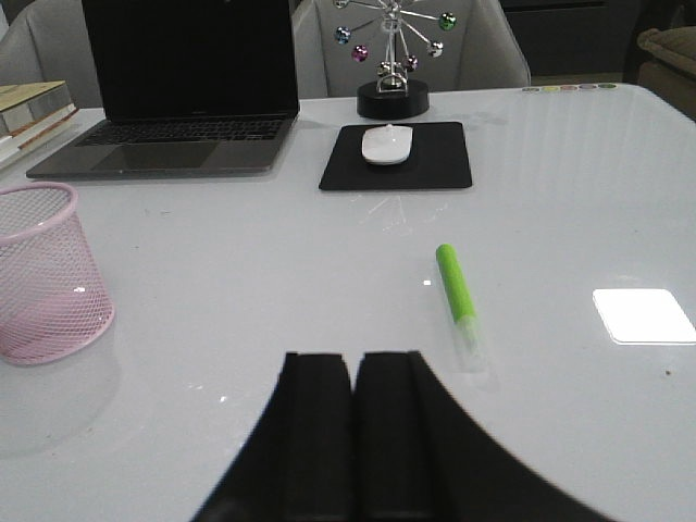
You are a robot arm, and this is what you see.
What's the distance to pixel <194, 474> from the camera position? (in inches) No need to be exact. That's 11 inches.
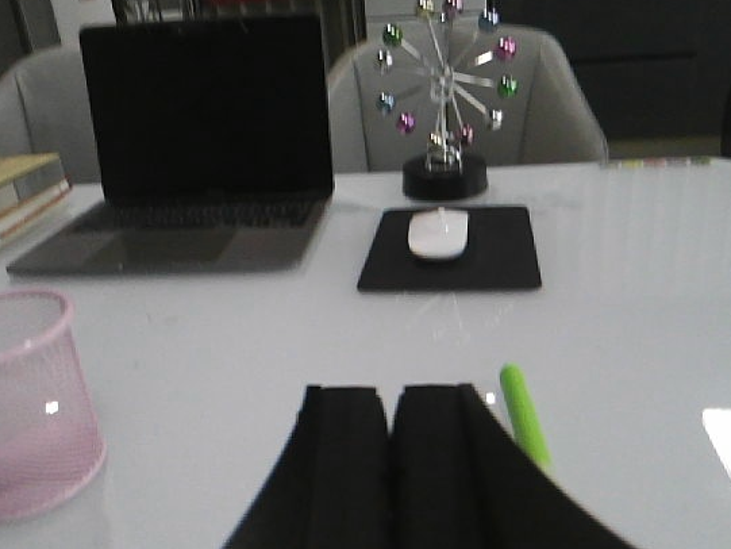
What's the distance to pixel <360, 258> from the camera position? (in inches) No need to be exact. That's 26 inches.
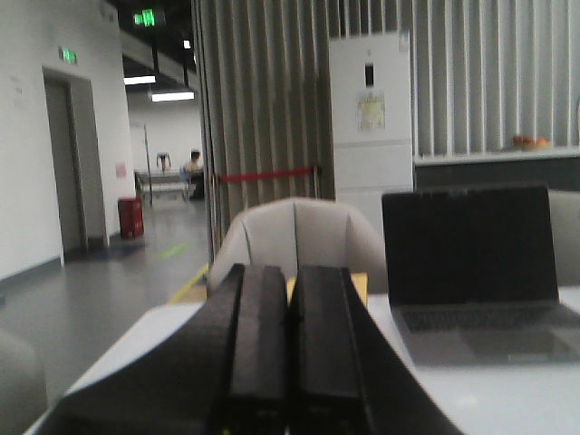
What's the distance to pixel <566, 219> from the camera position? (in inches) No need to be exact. That's 43 inches.
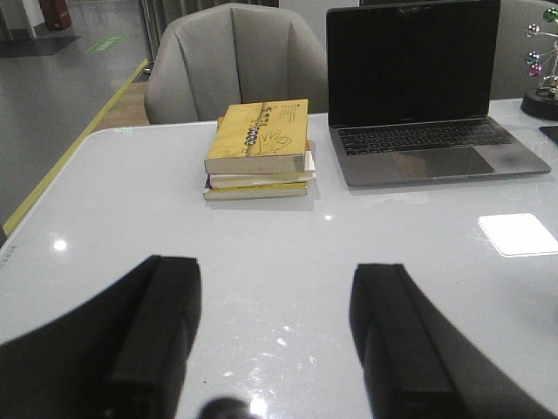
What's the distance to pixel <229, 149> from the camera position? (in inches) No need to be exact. That's 25 inches.
